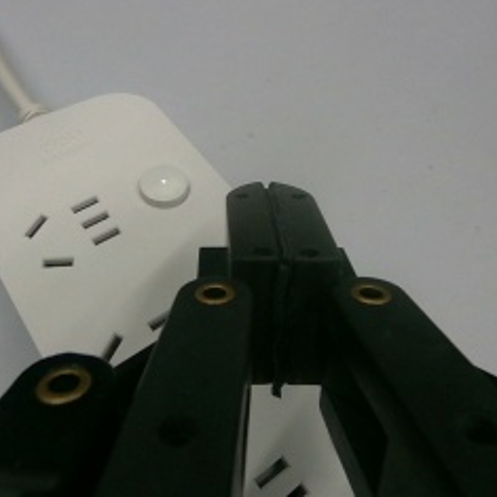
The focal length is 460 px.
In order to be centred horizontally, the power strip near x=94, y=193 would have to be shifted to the right.
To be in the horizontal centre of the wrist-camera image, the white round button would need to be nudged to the right.
